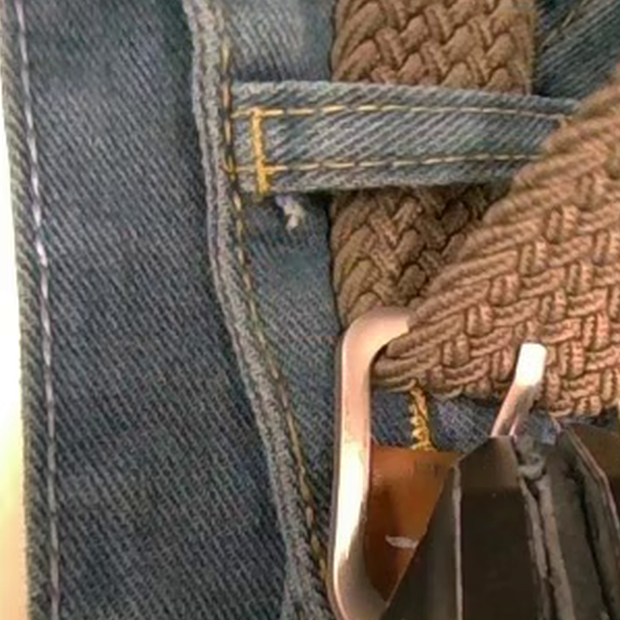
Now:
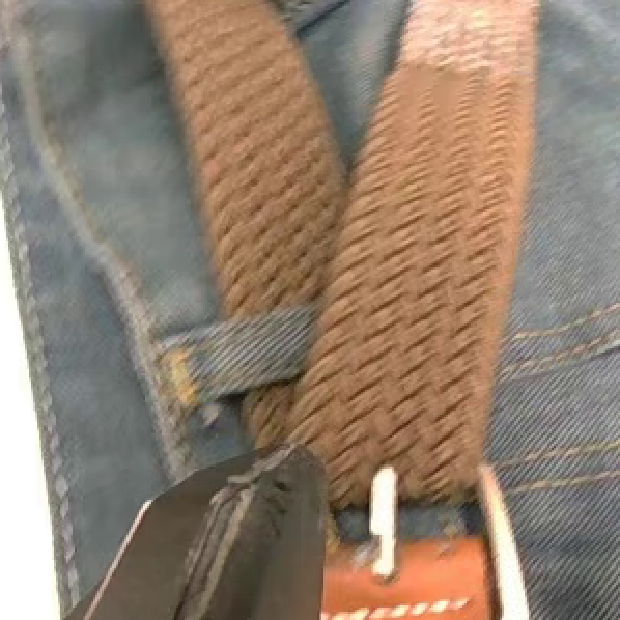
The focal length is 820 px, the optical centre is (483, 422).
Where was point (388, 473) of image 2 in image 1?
[535, 362]
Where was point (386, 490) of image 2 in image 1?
[528, 382]
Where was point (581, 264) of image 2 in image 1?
out of view
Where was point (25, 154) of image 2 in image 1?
out of view
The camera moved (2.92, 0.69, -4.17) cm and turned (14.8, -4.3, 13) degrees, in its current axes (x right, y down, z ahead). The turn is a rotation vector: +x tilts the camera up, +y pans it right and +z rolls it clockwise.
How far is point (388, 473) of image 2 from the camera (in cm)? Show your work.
Same point in image 1: (535, 362)
Lens distortion: small
With the camera's turn undone = (535, 362) rotated by (-14.8, 4.3, -13) degrees = (607, 557)
Disparity in x = 607 - 388 = 219 px
Pixels from centre = 607 - 483 = 124 px
Depth = (focal length · move right - pixels from centre · move ahead) / disparity = (820 · 2.92 - 124 · (-4.17)) / 219 = (2394.4 - (-517.08)) / 219 = 2911.48 / 219 = 13.3 cm
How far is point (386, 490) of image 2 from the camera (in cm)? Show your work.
Same point in image 1: (528, 382)
Lens distortion: small
With the camera's turn undone = (528, 382) rotated by (-14.8, 4.3, -13) degrees = (605, 578)
Disparity in x = 605 - 386 = 219 px
Pixels from centre = 605 - 483 = 122 px
Depth = (focal length · move right - pixels from centre · move ahead) / disparity = (820 · 2.92 - 122 · (-4.17)) / 219 = (2394.4 - (-508.74)) / 219 = 2903.14 / 219 = 13.3 cm
